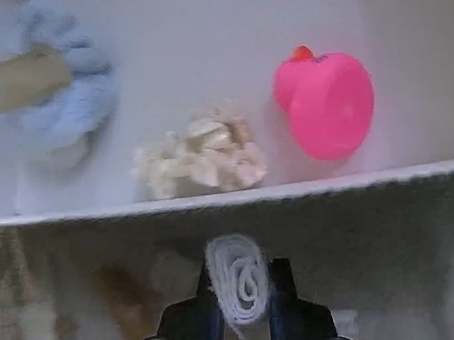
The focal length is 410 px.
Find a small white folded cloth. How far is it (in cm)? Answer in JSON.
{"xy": [240, 286], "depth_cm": 10.6}
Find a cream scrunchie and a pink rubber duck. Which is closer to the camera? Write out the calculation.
Cream scrunchie: pixel (200, 160), depth ≈ 18.5 cm
Pink rubber duck: pixel (326, 104), depth ≈ 16.3 cm
Compare the depths: 16.3 < 18.5
Answer: pink rubber duck
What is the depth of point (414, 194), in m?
0.168
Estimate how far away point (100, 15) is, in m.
0.251
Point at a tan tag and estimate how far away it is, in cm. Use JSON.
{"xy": [27, 80], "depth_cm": 19.2}
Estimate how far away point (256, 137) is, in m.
0.202
